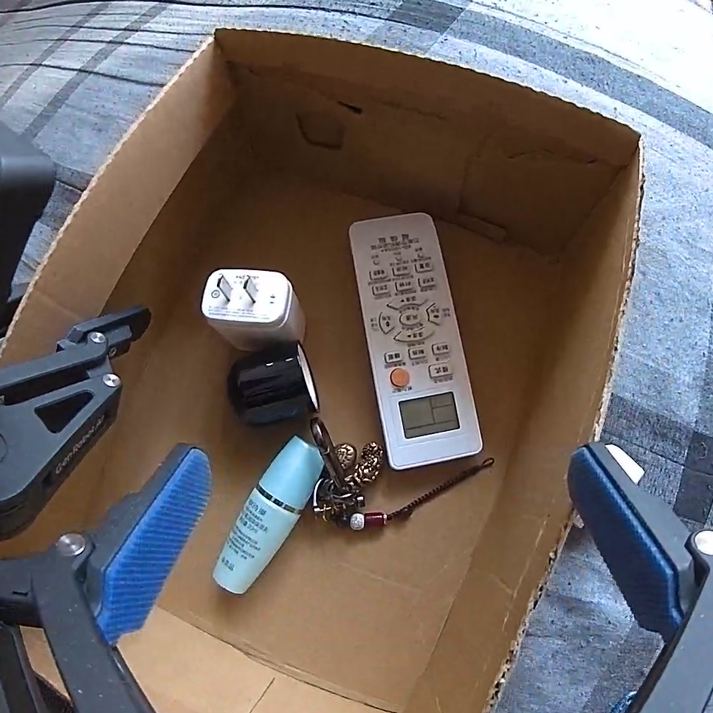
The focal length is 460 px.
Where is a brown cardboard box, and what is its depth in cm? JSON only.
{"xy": [365, 650], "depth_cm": 19.0}
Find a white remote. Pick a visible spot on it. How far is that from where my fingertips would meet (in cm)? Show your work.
Where the fingertips would meet: pixel (396, 443), depth ~ 12.9 cm
White remote: pixel (410, 323), depth ~ 22.8 cm
Ahead = object depth - fingertip depth = 22.8 - 12.9 = 9.9 cm
Right of the fingertips ~ 0.8 cm
Down from the fingertips ~ -3.4 cm
Straight-line distance = sqrt(ahead**2 + right**2 + down**2) = sqrt(9.9**2 + 0.8**2 + (-3.4)**2) = 10.5 cm
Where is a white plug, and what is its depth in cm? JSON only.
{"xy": [255, 307], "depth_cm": 20.2}
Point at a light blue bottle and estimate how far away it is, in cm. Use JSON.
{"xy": [271, 510], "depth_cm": 19.4}
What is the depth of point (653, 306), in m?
0.254
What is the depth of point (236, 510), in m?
0.216
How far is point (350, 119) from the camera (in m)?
0.222
